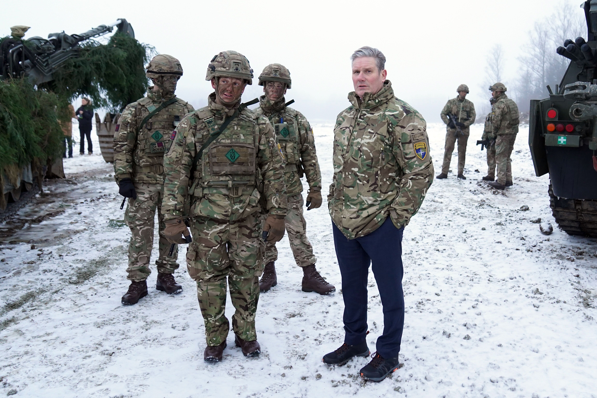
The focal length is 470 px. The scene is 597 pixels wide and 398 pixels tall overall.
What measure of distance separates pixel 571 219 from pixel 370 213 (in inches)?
161

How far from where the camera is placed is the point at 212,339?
343cm

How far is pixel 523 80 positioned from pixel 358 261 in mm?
62859

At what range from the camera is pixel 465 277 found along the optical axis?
4.97 m

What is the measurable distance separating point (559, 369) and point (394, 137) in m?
1.92

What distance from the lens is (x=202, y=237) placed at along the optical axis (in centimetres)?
333

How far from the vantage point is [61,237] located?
700 centimetres

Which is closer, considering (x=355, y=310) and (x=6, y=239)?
(x=355, y=310)

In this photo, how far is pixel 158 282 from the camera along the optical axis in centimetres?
491

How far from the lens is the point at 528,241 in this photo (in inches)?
242

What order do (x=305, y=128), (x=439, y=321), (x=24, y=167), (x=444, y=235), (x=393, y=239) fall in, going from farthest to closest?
1. (x=24, y=167)
2. (x=444, y=235)
3. (x=305, y=128)
4. (x=439, y=321)
5. (x=393, y=239)

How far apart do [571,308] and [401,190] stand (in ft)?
7.83

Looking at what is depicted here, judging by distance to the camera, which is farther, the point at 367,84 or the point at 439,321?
the point at 439,321

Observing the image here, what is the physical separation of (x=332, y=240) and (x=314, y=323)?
9.11 feet

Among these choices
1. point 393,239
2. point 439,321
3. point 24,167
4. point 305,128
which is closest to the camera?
point 393,239

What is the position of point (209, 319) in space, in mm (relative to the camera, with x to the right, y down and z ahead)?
(-639, 867, 3412)

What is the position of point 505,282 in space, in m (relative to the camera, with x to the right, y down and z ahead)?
(2.10, 0.85, 4.80)

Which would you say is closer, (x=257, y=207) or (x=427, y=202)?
(x=257, y=207)

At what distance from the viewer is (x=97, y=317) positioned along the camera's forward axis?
13.9 ft

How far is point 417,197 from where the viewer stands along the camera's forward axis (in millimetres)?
2830

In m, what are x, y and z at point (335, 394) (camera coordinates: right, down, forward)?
(0.23, 1.24, 3.00)

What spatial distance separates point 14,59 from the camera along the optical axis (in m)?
8.79

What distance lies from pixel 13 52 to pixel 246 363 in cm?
825
